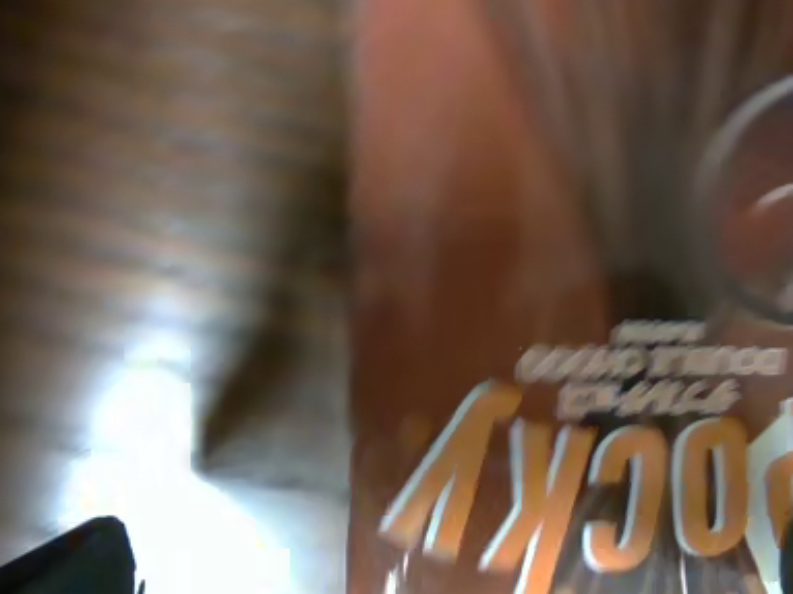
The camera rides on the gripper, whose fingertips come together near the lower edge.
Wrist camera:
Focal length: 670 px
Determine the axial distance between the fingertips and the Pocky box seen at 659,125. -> 31 millimetres.
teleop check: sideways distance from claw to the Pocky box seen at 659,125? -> 31 millimetres right.
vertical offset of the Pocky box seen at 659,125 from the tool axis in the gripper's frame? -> 56 millimetres up.
